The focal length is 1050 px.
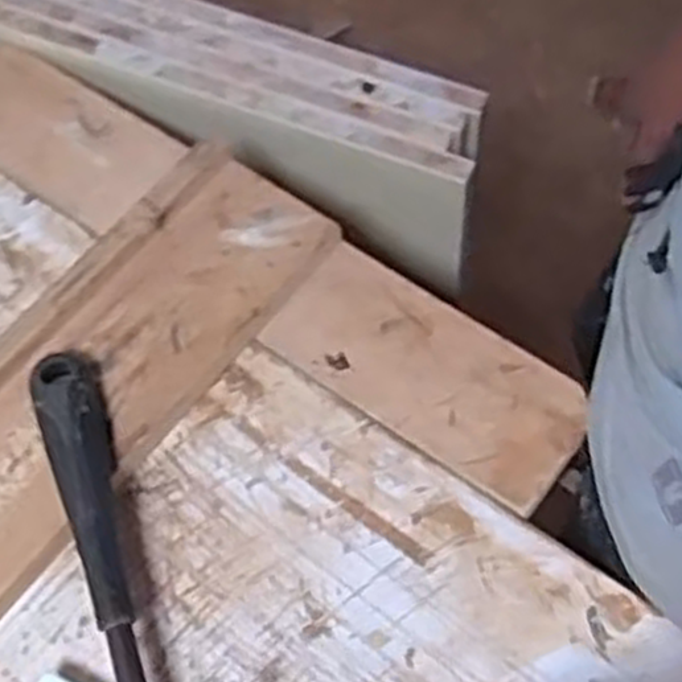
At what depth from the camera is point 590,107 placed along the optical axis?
6.632ft

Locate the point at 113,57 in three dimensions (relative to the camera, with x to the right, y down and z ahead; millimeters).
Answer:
(-159, -198, 755)

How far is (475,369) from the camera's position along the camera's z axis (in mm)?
625

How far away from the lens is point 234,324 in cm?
63.0

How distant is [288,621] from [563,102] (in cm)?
164.0

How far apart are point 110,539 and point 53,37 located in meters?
0.393

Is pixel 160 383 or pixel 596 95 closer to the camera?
pixel 160 383

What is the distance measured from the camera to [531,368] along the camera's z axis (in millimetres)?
621

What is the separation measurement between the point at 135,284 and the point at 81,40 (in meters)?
0.222

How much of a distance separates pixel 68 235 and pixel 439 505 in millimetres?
300

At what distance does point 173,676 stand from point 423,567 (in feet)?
0.468

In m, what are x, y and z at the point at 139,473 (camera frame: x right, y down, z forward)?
(-0.114, 0.076, 0.604)

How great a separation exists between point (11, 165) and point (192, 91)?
13.2cm

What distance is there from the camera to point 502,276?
6.745 feet

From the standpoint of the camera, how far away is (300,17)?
2051 millimetres

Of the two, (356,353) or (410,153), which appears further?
(410,153)

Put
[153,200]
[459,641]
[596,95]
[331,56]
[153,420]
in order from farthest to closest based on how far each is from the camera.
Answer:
[596,95], [331,56], [153,200], [153,420], [459,641]

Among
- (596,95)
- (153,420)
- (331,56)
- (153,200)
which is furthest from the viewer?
(596,95)

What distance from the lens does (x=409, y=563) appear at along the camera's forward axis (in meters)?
0.569

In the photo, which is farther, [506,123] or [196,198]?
[506,123]

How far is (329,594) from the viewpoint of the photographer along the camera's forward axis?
22.22 inches

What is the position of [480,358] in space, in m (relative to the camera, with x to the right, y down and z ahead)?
(0.084, 0.011, 0.627)

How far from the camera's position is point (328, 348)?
64.1 cm
